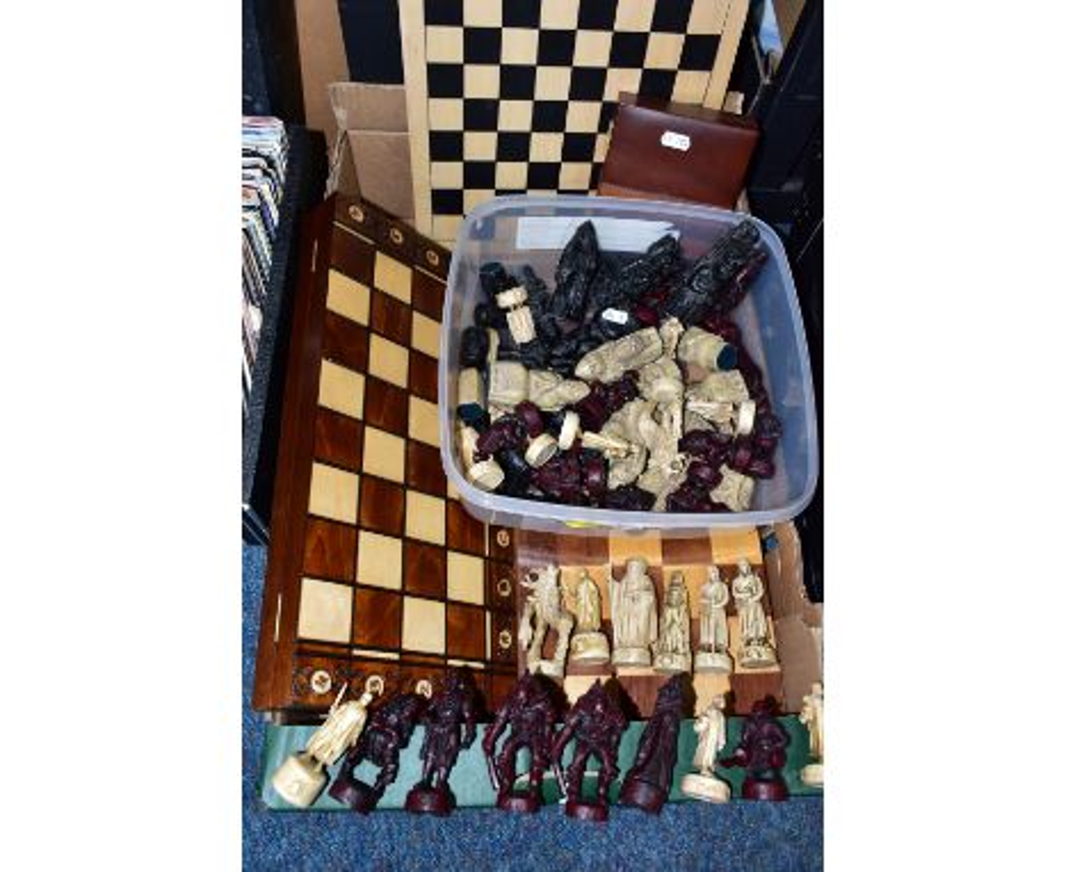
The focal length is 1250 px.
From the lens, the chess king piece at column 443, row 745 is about 769 mm away.
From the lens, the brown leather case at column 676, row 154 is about 980 mm away.
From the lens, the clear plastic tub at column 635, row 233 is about 1011 mm away.
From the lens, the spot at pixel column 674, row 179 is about 998 mm away.
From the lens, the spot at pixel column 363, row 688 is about 815 mm away.
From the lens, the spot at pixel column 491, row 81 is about 961 mm away.
